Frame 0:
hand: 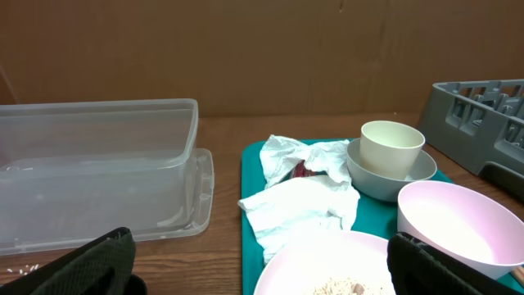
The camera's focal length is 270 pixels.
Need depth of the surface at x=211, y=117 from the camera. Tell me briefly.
About 617 mm.
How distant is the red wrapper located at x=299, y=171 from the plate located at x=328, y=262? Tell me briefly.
They're about 145 mm apart.
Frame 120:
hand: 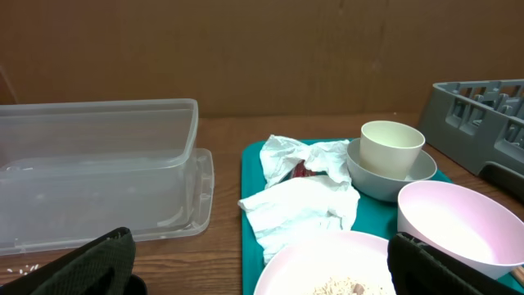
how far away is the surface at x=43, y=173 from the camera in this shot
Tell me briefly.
It's roughly 250 mm from the lens.
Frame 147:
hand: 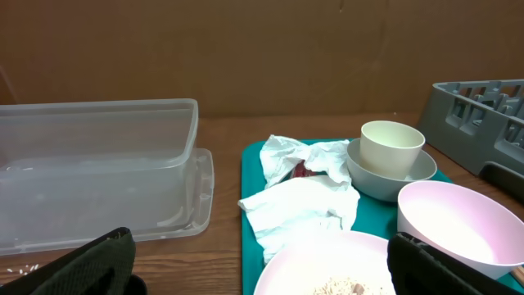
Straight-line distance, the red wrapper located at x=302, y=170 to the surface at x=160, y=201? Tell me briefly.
Roughly 199 mm.
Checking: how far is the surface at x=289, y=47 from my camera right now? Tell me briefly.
I'd estimate 553 mm.
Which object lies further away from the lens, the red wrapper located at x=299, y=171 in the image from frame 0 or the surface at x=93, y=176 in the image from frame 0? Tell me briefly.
The red wrapper located at x=299, y=171 in the image from frame 0 lies farther out.
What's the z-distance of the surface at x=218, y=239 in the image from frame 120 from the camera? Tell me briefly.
Somewhere near 311 mm.
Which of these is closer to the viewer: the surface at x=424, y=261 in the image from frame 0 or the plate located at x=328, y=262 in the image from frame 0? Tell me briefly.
The surface at x=424, y=261 in the image from frame 0, it seems.
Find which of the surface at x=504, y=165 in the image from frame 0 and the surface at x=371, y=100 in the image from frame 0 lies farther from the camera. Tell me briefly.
Farther: the surface at x=371, y=100 in the image from frame 0
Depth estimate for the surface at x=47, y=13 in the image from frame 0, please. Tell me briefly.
Roughly 477 mm from the viewpoint.
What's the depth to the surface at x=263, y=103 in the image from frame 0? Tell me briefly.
613 mm, roughly.
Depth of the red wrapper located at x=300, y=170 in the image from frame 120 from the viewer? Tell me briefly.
I'd estimate 393 mm.
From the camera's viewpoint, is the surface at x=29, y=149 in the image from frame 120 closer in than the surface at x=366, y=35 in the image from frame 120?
yes
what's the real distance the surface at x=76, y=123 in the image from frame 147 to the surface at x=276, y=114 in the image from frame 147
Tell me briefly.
My estimate is 393 mm.
